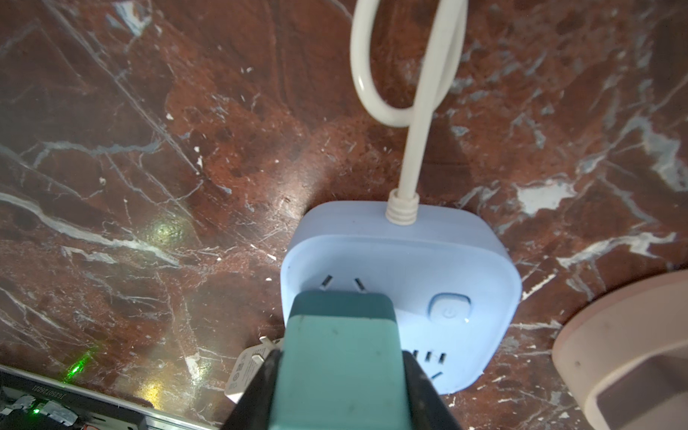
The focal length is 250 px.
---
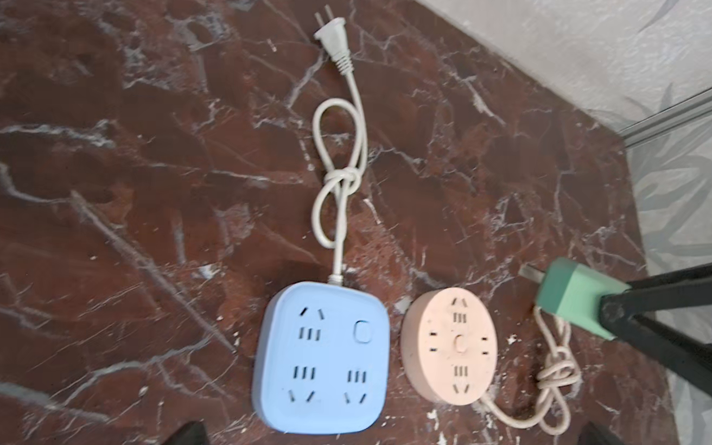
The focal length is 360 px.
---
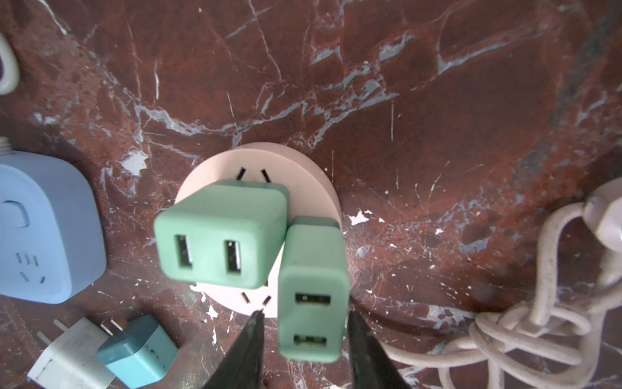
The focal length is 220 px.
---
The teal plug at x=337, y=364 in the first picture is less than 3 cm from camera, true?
No
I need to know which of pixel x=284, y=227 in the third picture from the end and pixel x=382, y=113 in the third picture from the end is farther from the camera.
Pixel x=284, y=227 in the third picture from the end
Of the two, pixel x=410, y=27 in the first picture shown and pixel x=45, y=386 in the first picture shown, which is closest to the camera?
Pixel x=410, y=27 in the first picture shown
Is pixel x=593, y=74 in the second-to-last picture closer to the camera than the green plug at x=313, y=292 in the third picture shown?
No
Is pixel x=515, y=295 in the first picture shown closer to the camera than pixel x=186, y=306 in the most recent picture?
Yes
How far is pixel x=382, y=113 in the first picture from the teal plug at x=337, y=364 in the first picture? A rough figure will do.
About 8 cm
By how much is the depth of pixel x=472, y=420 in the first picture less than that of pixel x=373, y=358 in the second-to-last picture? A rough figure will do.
8 cm
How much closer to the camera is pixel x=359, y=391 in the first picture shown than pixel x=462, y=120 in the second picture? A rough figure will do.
39 cm
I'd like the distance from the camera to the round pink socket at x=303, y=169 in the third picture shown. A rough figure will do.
About 11 cm
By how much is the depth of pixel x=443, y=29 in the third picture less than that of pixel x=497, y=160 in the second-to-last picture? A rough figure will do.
37 cm
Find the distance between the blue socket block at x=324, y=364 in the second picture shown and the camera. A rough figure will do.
About 27 cm
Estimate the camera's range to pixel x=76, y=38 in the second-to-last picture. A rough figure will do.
About 28 cm
